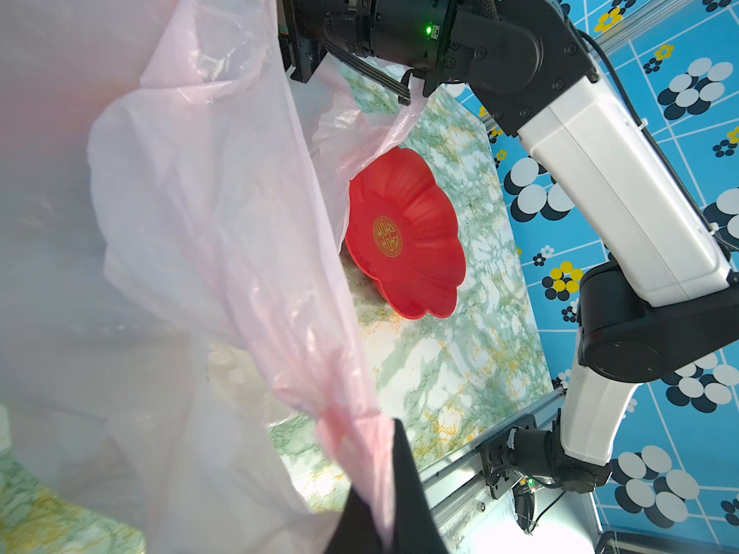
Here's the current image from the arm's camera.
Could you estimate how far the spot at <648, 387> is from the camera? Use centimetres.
64.2cm
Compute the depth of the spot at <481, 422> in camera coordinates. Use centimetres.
50.3cm
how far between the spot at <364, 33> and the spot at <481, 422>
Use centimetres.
51.2cm
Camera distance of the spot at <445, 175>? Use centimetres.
63.3cm
